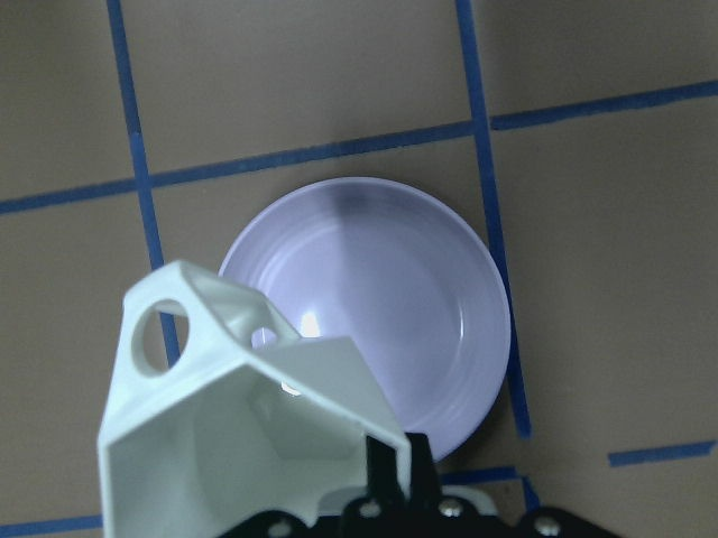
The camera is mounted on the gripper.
What is the distance between the camera and the plate located at column 392, row 281?
Approx. 0.357 m.

